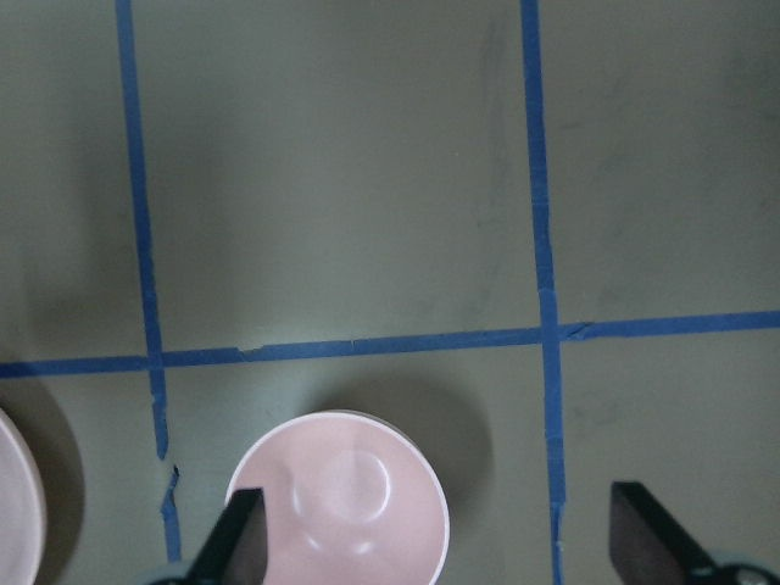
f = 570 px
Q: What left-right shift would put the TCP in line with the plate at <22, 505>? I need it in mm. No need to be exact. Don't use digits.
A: Left two hundred fifty-three millimetres
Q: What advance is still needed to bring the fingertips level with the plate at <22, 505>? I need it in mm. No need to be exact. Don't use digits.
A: One hundred ninety-one millimetres
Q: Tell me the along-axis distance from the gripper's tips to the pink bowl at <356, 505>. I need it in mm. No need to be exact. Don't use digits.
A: One hundred seventy-six millimetres
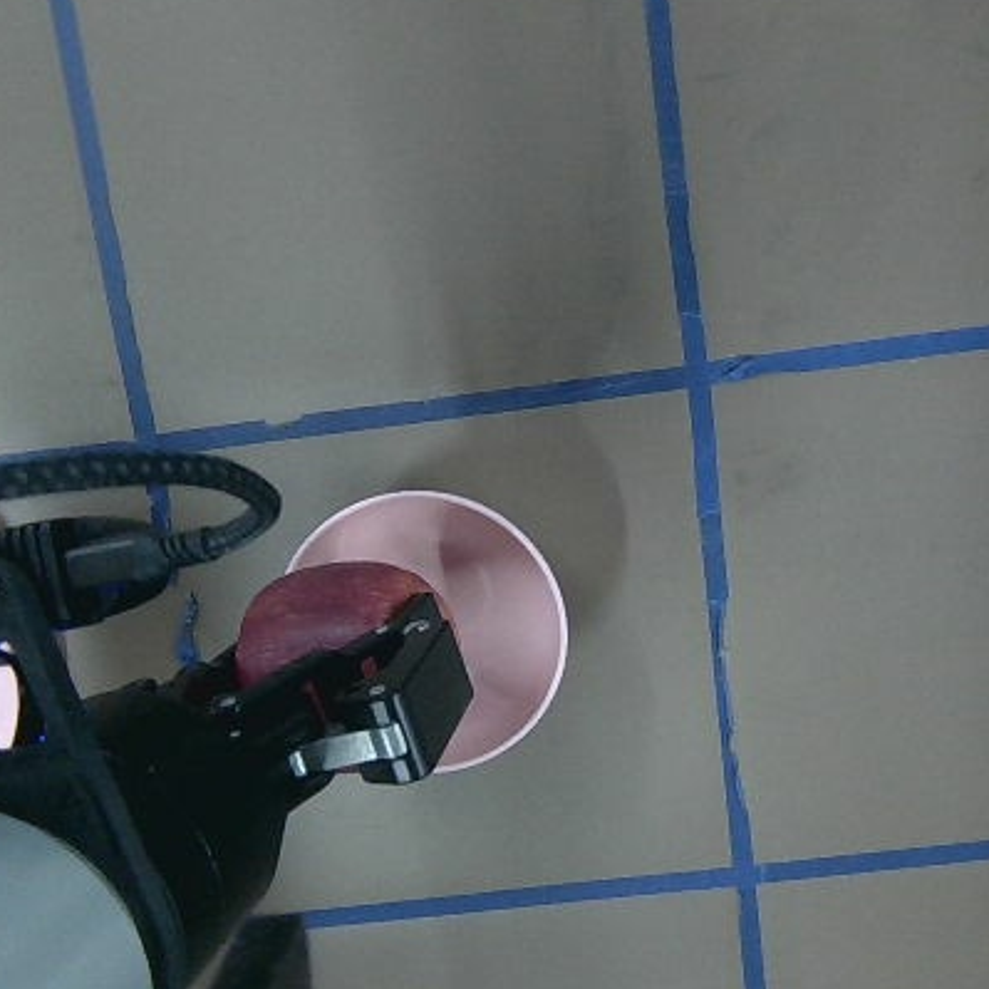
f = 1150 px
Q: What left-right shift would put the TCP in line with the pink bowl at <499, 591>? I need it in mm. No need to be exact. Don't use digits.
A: Left forty-six millimetres
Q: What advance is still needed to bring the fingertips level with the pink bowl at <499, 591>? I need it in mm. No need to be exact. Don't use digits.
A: Three hundred fifty-five millimetres
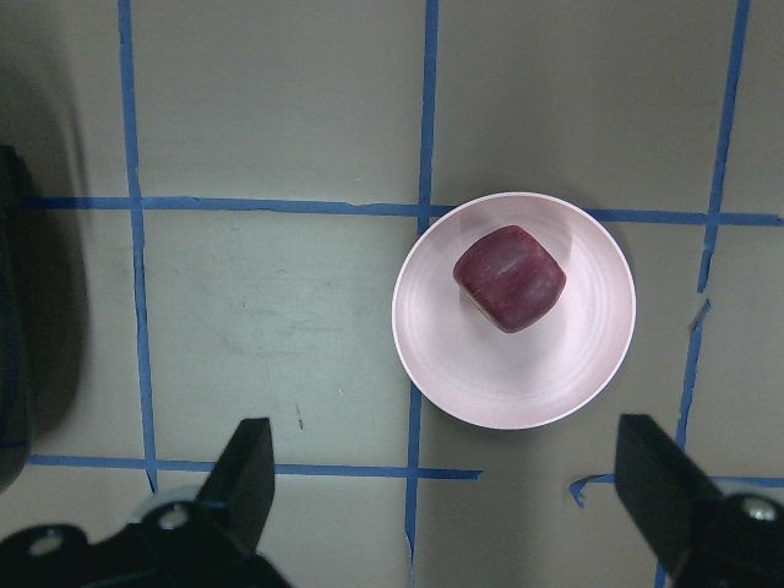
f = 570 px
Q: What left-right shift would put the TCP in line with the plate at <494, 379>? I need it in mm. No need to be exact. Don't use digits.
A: Right sixty-one millimetres
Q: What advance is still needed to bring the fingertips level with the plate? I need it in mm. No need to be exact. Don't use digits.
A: Three hundred twenty-five millimetres
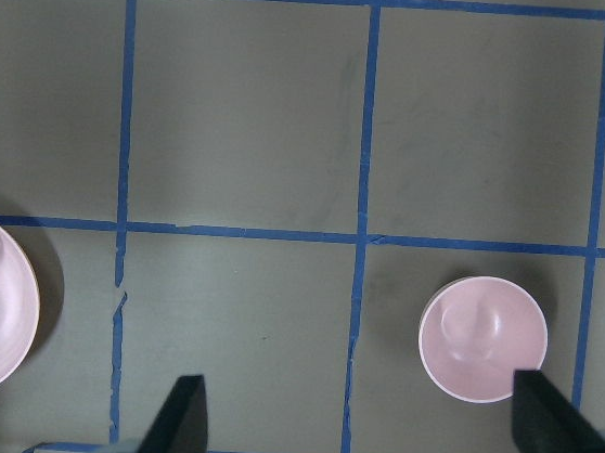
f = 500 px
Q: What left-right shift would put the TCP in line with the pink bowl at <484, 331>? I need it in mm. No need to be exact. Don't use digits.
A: Right one hundred fifty-five millimetres
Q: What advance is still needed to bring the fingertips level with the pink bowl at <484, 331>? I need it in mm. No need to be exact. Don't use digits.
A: Three hundred forty-nine millimetres
